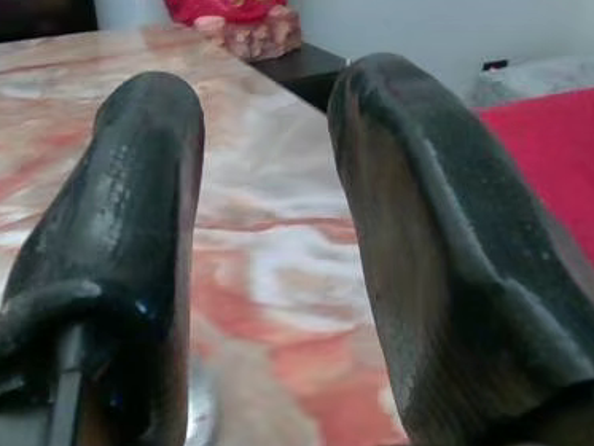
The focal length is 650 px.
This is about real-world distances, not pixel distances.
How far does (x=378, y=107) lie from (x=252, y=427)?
18.0 centimetres

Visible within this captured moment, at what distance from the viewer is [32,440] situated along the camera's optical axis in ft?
0.208

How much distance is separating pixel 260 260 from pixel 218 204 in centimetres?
6.6

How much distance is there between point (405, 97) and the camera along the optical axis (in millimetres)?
79

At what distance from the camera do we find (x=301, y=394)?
0.823ft

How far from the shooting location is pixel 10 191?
42.3 centimetres

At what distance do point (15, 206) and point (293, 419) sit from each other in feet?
0.864

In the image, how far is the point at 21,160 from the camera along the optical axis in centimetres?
47.4

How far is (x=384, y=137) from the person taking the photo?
7.8 centimetres

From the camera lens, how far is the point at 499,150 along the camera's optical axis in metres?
0.073

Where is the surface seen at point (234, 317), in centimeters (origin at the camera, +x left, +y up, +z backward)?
(3.0, -4.4, -29.4)

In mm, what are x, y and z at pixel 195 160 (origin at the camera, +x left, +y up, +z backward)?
(13, 8, -79)

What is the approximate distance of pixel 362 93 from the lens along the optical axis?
8.6 centimetres

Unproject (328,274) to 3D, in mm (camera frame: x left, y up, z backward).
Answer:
(-15, -26, -328)

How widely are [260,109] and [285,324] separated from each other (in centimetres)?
30.8

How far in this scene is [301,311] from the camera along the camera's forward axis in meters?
0.299

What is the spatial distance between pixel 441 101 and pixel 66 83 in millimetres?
680

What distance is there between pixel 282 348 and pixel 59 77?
556 millimetres
